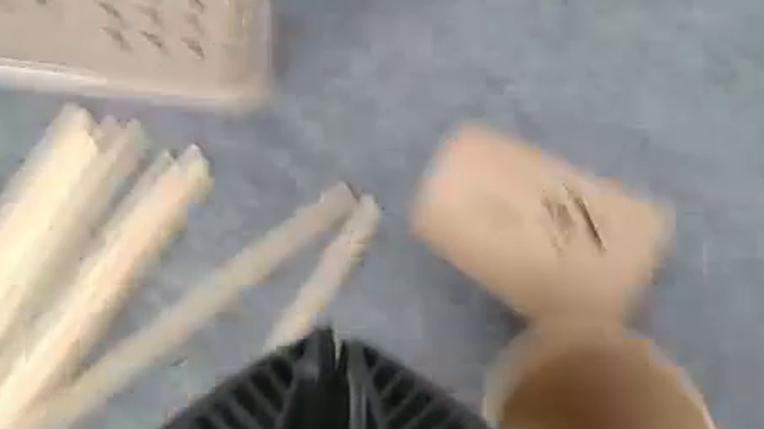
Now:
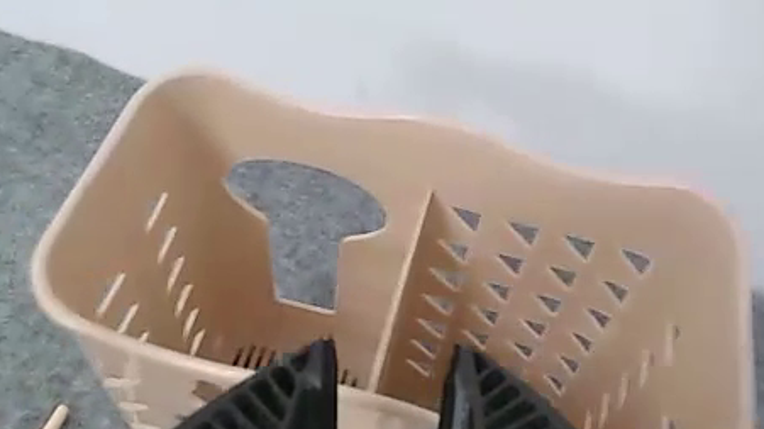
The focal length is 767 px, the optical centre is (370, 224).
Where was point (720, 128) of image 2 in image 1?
out of view
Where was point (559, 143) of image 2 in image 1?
out of view
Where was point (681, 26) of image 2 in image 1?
out of view
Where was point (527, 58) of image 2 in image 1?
out of view
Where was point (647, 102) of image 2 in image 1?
out of view
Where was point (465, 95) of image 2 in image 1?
out of view
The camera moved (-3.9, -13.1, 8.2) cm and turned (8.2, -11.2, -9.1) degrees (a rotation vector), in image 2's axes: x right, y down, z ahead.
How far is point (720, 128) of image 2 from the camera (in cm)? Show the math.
Same point in image 1: out of view, so can't triangulate
Depth by eye ≈ 28.9 cm
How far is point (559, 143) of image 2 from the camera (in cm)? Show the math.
Same point in image 1: out of view, so can't triangulate
Depth by eye ≈ 32.3 cm
